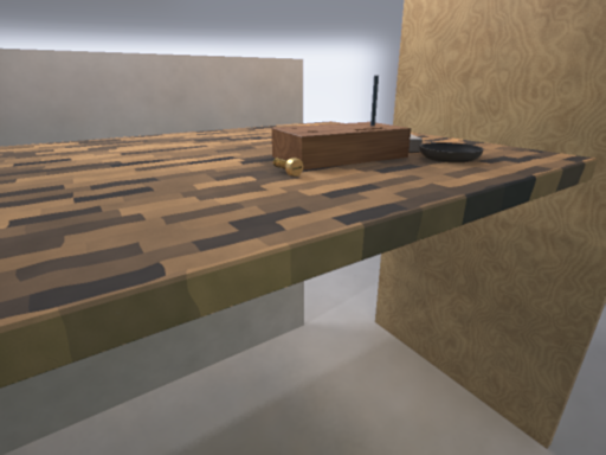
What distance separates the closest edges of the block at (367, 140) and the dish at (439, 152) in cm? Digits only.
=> 1.4
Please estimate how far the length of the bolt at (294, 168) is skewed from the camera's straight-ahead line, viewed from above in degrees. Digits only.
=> 40
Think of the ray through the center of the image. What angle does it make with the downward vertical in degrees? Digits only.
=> 67
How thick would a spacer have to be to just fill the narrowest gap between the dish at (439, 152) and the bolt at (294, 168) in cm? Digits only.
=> 17.1
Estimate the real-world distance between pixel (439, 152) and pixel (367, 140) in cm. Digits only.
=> 8.9
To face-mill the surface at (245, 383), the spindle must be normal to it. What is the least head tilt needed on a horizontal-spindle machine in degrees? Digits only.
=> 90
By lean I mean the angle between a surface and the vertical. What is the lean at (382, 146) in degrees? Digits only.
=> 0
